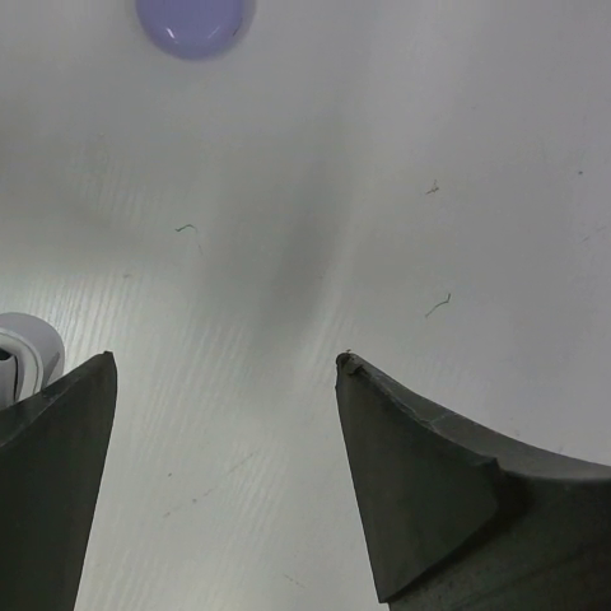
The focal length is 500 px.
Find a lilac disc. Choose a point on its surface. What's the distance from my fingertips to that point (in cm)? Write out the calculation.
Where the fingertips would meet: at (225, 363), depth ≈ 14.9 cm
Lilac disc: at (190, 28), depth ≈ 21.8 cm
Ahead = object depth - fingertip depth = 21.8 - 14.9 = 6.9 cm
Right of the fingertips ≈ -1.6 cm
Down from the fingertips ≈ -14.0 cm
Distance = √(ahead² + right² + down²) = √(6.9² + (-1.6)² + (-14.0)²) = 15.7 cm
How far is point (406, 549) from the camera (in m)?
0.092
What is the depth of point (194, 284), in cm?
25.8
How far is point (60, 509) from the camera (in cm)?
10.0
